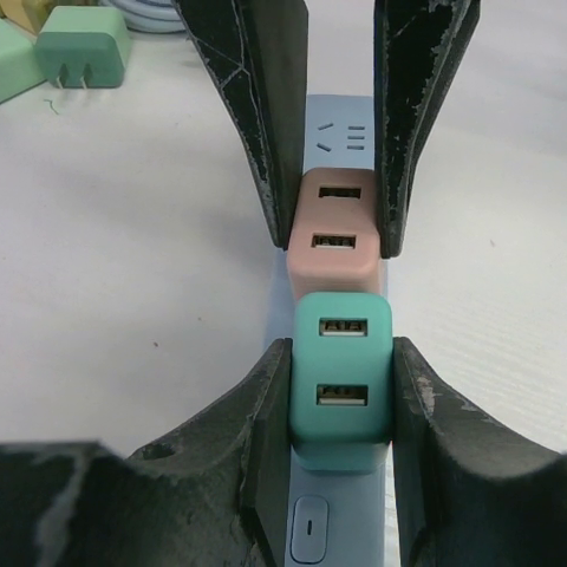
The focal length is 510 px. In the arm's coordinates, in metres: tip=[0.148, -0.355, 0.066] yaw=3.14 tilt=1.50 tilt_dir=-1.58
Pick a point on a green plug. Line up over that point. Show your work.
Green plug: pixel (84, 40)
Going straight down, the gripper lands at: (344, 349)
Offset right in the picture ≈ -0.142 m
Offset up in the picture ≈ 0.202 m
Picture right, in the arm's axes = (cos(yaw), sin(yaw)) = (cos(3.14), sin(3.14)) = (-1.000, 0.002)
Picture up, in the arm's axes = (-sin(yaw), cos(yaw)) = (-0.002, -1.000)
Move = offset right × picture right + offset up × picture up = -0.142 × (-1.000, 0.002) + 0.202 × (-0.002, -1.000) = (0.142, -0.202) m
Goal = tip + move = (0.148, -0.355) + (0.142, -0.202) = (0.290, -0.557) m
Distance to move = √(0.142² + (-0.202)²) = 0.247 m
Lined up before moving (within 0.02 m)? 0.247 ≥ 0.02, so no
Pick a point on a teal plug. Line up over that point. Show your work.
Teal plug: pixel (341, 349)
Going straight down, the gripper lands at: (344, 349)
Offset right in the picture ≈ -0.001 m
Offset up in the picture ≈ -0.010 m
Picture right, in the arm's axes = (cos(yaw), sin(yaw)) = (cos(3.14), sin(3.14)) = (-1.000, 0.002)
Picture up, in the arm's axes = (-sin(yaw), cos(yaw)) = (-0.002, -1.000)
Move = offset right × picture right + offset up × picture up = -0.001 × (-1.000, 0.002) + (-0.010) × (-0.002, -1.000) = (0.001, 0.010) m
Goal = tip + move = (0.148, -0.355) + (0.001, 0.010) = (0.149, -0.345) m
Distance to move = √(0.001² + 0.010²) = 0.010 m
Lined up before moving (within 0.02 m)? 0.010 < 0.02, so yes
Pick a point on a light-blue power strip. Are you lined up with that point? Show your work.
Light-blue power strip: pixel (334, 501)
Going straight down, the gripper lands at: (344, 349)
Offset right in the picture ≈ -0.002 m
Offset up in the picture ≈ -0.037 m
Picture right, in the arm's axes = (cos(yaw), sin(yaw)) = (cos(3.14), sin(3.14)) = (-1.000, 0.002)
Picture up, in the arm's axes = (-sin(yaw), cos(yaw)) = (-0.002, -1.000)
Move = offset right × picture right + offset up × picture up = -0.002 × (-1.000, 0.002) + (-0.037) × (-0.002, -1.000) = (0.002, 0.037) m
Goal = tip + move = (0.148, -0.355) + (0.002, 0.037) = (0.150, -0.318) m
Distance to move = √(0.002² + 0.037²) = 0.037 m
Lined up (within 0.02 m)? 0.037 ≥ 0.02, so no
